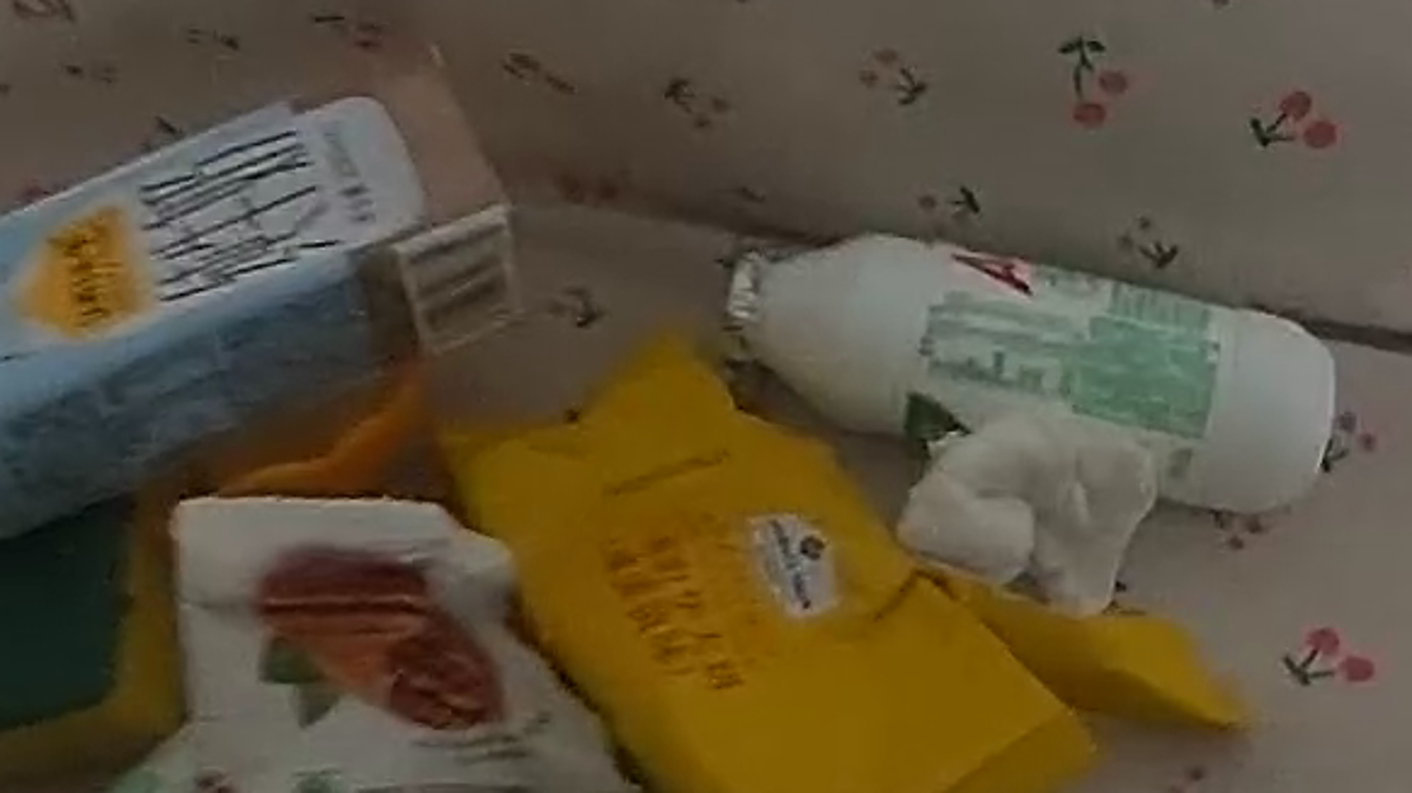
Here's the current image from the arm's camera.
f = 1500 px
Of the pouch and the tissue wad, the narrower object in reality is the tissue wad.
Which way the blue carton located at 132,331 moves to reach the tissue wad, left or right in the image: right.
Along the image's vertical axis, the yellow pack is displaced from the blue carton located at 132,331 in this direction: down.
